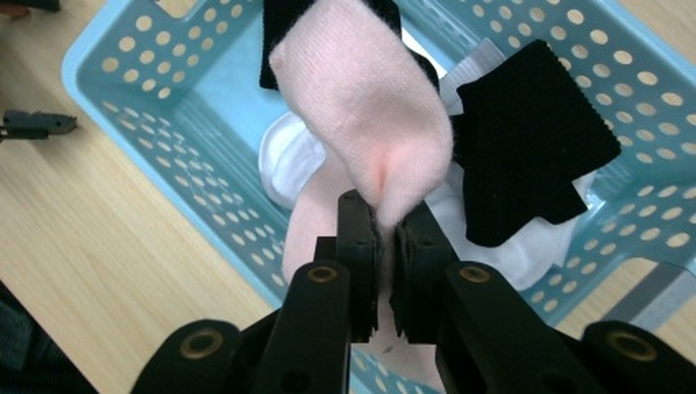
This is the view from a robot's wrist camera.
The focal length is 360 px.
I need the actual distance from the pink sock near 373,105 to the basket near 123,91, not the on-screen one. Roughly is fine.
20 cm

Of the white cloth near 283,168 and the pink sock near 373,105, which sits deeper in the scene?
The white cloth

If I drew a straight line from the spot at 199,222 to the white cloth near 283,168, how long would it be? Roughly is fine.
8 cm

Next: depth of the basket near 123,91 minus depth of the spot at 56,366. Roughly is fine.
-9 cm

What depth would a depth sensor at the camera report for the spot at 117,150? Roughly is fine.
27 cm

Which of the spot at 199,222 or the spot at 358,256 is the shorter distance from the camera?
The spot at 358,256

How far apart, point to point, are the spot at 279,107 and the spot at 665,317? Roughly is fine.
24 cm

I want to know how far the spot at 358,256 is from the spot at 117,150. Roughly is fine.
27 cm

